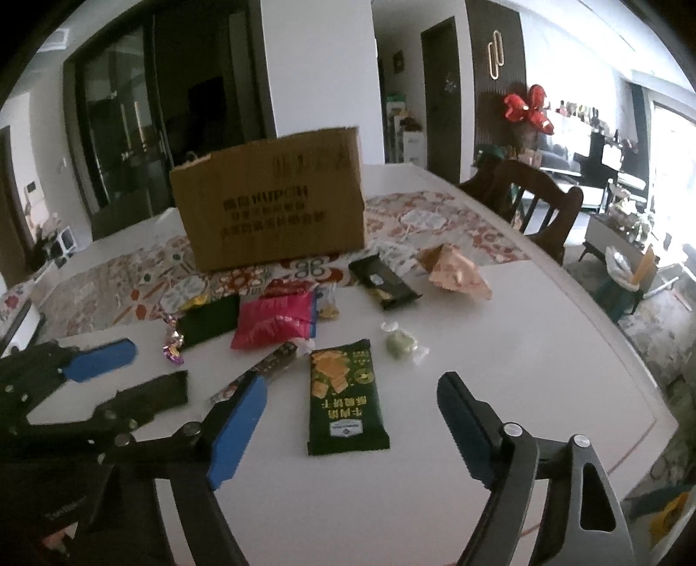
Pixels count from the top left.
Of the green chip bag near [344, 402] and the cardboard box near [264, 201], the more compact one in real life is the green chip bag.
versus the cardboard box near [264, 201], the green chip bag near [344, 402] in camera depth: closer
Going from the red pouch near [269, 321] to the cardboard box near [264, 201] in camera left/right, up/down and forward/back terms: 0.030 meters left, 0.130 meters up and 0.061 meters forward.
Toward the cardboard box near [264, 201], the green chip bag near [344, 402] must move in the image in this vertical direction: up.
